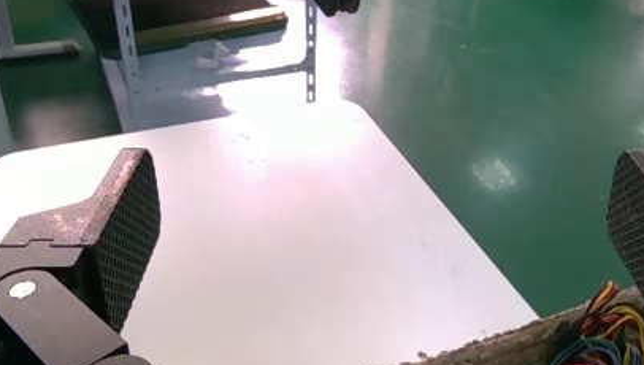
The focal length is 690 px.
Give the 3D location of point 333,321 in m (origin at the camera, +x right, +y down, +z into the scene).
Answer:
(0.013, 0.151, 0.775)

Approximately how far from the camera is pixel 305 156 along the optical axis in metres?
1.01

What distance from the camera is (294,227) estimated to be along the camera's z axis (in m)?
0.89

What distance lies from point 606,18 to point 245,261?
8.055 feet

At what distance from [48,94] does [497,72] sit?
1544 millimetres

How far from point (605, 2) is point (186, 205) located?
259.1cm

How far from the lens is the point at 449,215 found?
908 millimetres

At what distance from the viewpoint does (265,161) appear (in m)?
1.01

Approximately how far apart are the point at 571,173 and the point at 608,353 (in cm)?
165.6

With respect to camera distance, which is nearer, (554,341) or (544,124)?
(554,341)

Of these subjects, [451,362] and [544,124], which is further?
[544,124]

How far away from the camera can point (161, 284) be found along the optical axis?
0.82 metres

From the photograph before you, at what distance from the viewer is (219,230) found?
89.2cm

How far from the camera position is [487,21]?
2.75 m

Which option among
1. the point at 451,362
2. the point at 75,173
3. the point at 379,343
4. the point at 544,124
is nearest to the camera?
the point at 451,362

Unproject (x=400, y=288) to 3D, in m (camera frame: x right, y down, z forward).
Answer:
(0.091, 0.121, 0.812)

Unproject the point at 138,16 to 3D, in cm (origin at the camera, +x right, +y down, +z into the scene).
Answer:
(-47.1, -42.8, 176.2)

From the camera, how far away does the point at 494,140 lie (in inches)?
81.83

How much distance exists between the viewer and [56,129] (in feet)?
7.08

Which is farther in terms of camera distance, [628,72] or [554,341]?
[628,72]

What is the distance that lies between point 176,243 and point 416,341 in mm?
320

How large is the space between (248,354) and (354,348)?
11.2 centimetres

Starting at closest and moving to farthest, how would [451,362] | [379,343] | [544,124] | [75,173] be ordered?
[451,362], [379,343], [75,173], [544,124]
